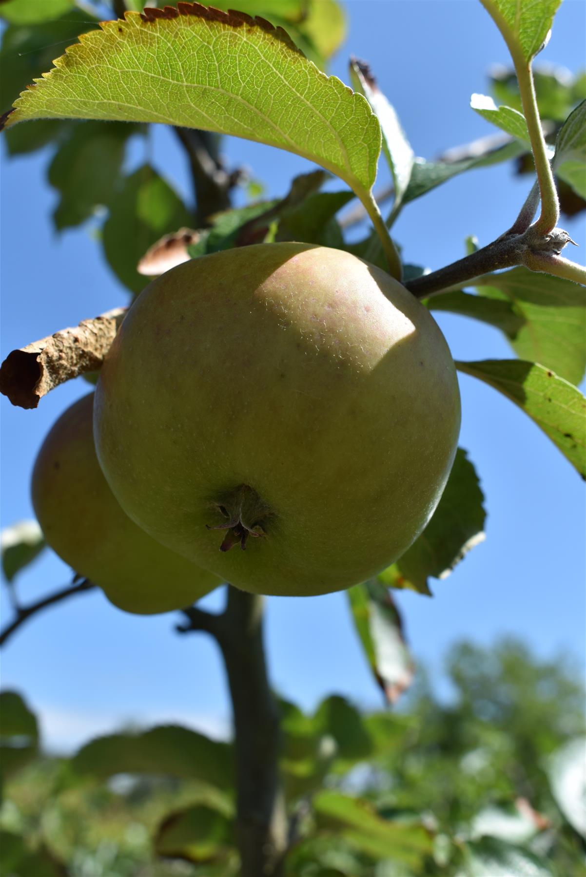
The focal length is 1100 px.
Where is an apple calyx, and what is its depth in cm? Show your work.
Pixel: (240, 517)
Edges: (229, 550), (249, 486)
Size in pixels = sqrt((249 - 229)^2 + (550 - 486)^2) = 67 px
True size ≈ 1.3 cm
Distance = focal length * true size / size in pixels = 1100 * 1.3 / 67 = 21.3 cm
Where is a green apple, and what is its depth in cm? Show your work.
Pixel: (278, 416)
Edges: (105, 361), (449, 469)
Size in pixels = sqrt((449 - 105)^2 + (469 - 361)^2) = 361 px
True size ≈ 7.1 cm
Distance = focal length * true size / size in pixels = 1100 * 7.1 / 361 = 21.6 cm
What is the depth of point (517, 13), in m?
0.220
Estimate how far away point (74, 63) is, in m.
0.212
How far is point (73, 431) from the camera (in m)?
0.269
